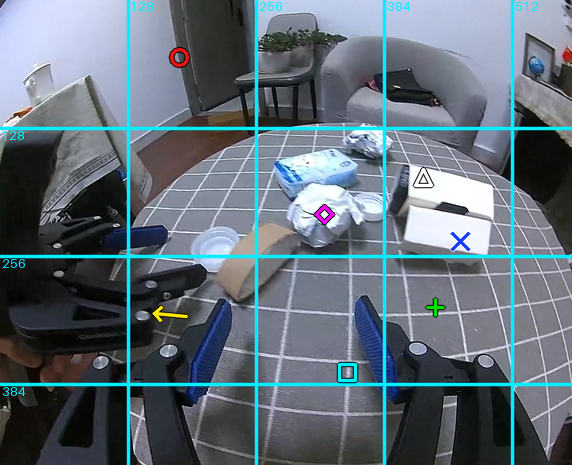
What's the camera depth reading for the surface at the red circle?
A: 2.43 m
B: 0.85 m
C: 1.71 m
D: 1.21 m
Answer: C
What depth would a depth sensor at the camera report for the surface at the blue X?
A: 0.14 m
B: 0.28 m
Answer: A
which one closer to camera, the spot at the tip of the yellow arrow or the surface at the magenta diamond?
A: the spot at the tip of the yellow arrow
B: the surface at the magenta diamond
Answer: A
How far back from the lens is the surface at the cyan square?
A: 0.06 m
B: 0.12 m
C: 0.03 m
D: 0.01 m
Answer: B
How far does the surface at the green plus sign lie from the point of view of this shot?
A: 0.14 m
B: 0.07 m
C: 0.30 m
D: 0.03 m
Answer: A
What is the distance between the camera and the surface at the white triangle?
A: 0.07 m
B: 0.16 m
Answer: B
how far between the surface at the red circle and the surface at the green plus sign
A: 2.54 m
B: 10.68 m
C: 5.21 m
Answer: A
